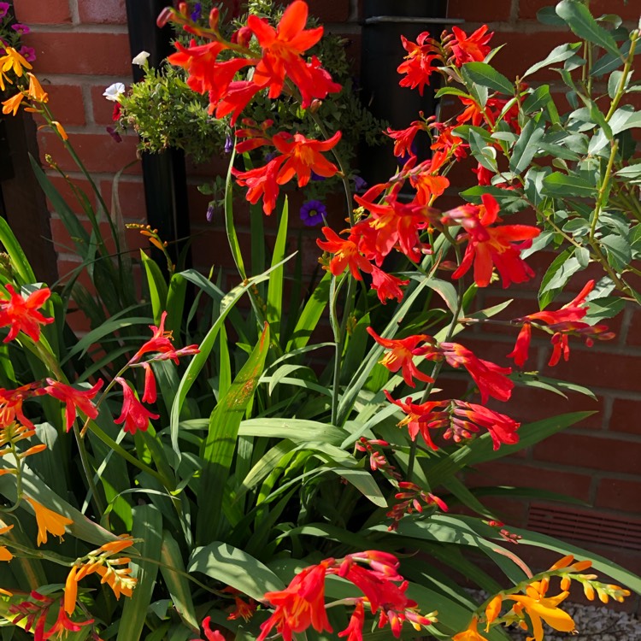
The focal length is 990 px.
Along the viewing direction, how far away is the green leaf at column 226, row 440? 126.2 centimeters, roughly.
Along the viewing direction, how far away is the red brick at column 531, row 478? 174.7 centimeters, roughly.
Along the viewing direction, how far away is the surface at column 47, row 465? 130.7 centimeters, roughly.
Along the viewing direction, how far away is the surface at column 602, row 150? 101.1 centimeters, roughly.
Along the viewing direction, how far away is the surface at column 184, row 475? 131.0 centimeters, roughly.
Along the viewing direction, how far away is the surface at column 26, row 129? 192.9 centimeters, roughly.
